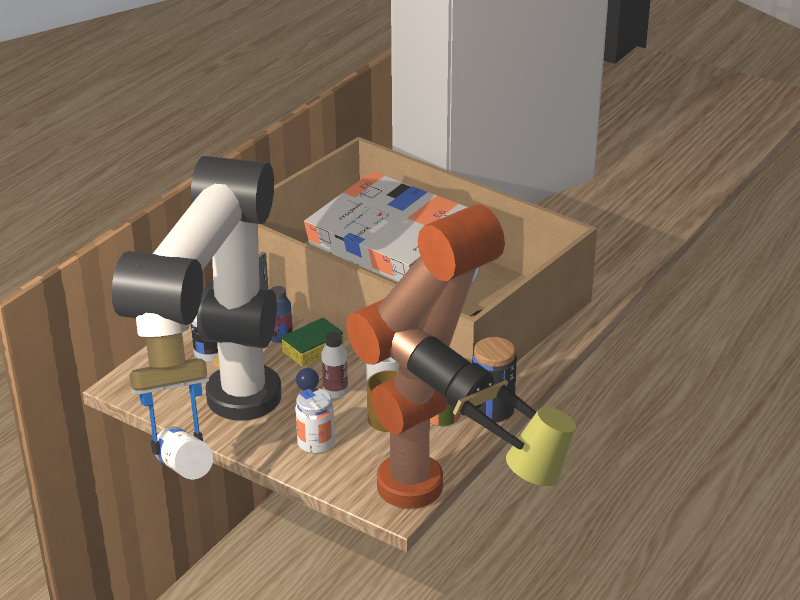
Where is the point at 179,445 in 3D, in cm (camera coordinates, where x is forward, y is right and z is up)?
(230.2, -34.0, -22.5)

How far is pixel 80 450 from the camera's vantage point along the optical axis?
3.065 metres

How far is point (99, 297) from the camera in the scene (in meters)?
2.963

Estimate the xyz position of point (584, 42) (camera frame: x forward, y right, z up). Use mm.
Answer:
(3141, 389, 543)

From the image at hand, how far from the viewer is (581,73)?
318.0 cm

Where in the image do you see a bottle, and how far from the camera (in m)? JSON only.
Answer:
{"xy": [184, 453], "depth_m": 2.299}

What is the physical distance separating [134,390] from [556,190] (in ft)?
4.253

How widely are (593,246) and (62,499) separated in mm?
1199

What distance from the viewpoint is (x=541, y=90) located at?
3131mm

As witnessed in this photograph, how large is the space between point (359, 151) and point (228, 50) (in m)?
2.932

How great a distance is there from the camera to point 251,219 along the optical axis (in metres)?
2.466

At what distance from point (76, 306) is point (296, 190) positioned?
503mm

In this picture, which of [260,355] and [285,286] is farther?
[285,286]

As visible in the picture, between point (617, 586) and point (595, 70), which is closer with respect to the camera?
point (595, 70)

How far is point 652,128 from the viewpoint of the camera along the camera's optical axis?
356.2cm

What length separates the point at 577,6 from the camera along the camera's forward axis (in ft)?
10.101

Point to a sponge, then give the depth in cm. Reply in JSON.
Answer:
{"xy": [308, 341], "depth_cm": 279.3}

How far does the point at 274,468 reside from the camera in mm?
2551

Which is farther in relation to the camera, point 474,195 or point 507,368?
point 474,195
